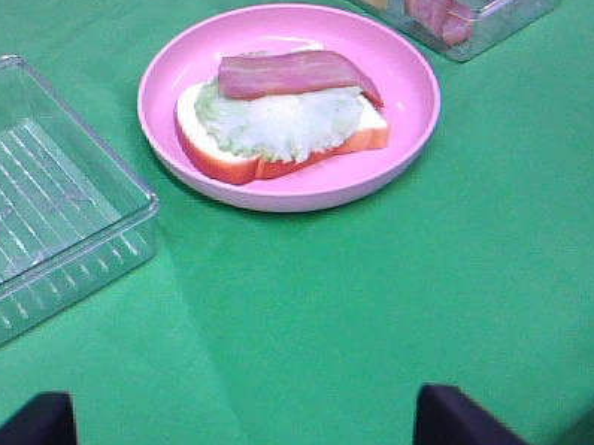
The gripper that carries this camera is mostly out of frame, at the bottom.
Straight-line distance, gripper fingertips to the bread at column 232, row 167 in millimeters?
Roughly 376mm.

